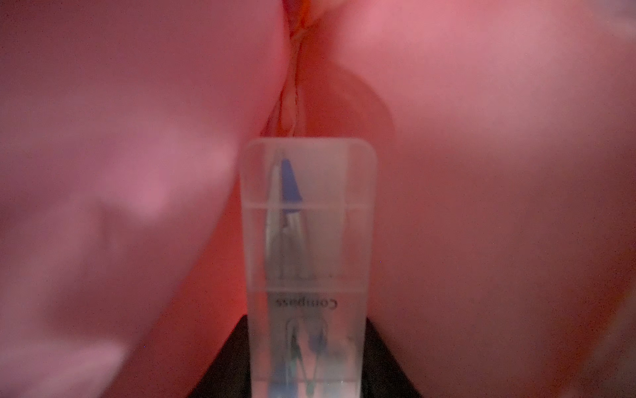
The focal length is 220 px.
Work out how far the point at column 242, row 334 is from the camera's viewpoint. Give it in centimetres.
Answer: 7.8 cm.
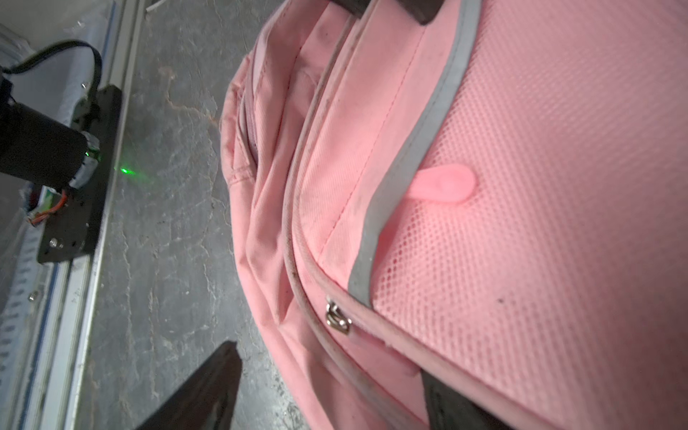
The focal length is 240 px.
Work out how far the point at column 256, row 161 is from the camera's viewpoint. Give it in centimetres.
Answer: 17.0 cm.
